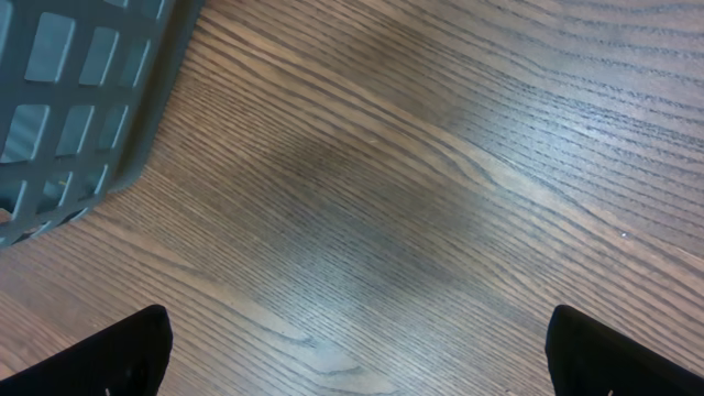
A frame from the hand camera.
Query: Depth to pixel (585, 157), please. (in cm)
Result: 19.2 centimetres
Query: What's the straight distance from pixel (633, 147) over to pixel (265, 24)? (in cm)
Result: 21.7 centimetres
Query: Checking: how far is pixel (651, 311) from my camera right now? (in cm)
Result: 19.9 centimetres
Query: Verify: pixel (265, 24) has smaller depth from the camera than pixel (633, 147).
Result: No
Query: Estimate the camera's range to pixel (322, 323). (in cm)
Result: 24.5 centimetres
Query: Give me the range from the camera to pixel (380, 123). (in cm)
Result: 21.1 centimetres
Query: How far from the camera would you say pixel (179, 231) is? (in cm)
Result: 25.7 centimetres
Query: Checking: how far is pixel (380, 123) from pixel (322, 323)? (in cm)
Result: 13.9 centimetres
